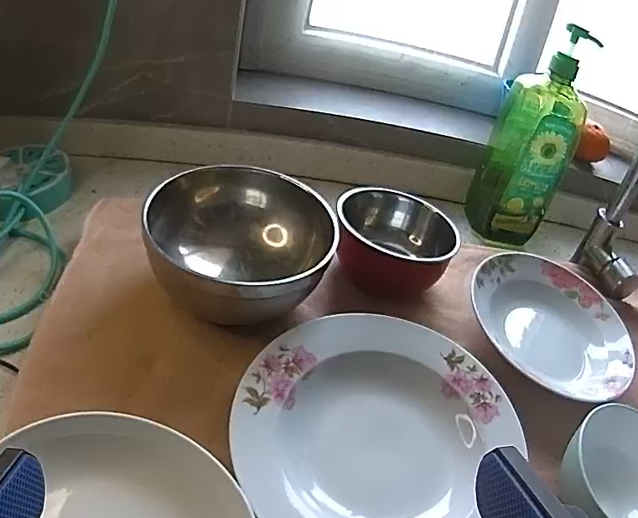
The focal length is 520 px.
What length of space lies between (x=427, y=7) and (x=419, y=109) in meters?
0.156

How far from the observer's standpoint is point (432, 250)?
46.3 cm

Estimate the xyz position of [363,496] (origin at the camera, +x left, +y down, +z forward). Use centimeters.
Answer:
(-3.0, 14.6, 29.6)

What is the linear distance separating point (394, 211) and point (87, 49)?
38.7 cm

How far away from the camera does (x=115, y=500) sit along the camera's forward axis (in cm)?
26.1

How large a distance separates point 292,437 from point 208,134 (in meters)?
0.400

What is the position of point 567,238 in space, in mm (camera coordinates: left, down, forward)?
(-358, -35, 680)

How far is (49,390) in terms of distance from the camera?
30.5cm

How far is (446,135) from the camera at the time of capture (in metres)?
0.629

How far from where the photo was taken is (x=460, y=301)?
467 mm

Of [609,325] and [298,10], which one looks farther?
[298,10]

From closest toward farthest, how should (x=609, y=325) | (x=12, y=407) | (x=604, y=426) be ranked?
1. (x=12, y=407)
2. (x=604, y=426)
3. (x=609, y=325)

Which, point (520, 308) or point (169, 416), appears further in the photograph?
point (520, 308)

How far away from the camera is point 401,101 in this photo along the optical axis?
0.679m

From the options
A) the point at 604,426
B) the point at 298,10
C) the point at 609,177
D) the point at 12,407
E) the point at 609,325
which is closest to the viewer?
the point at 12,407

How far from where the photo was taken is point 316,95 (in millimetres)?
638

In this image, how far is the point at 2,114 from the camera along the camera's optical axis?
1.799ft

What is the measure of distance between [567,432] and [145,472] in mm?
325

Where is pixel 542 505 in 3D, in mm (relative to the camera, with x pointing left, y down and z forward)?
(-43, 44, 82)

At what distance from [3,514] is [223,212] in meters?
0.345

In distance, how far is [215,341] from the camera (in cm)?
37.2

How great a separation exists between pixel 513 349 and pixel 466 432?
0.121 metres

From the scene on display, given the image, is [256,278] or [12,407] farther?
[256,278]
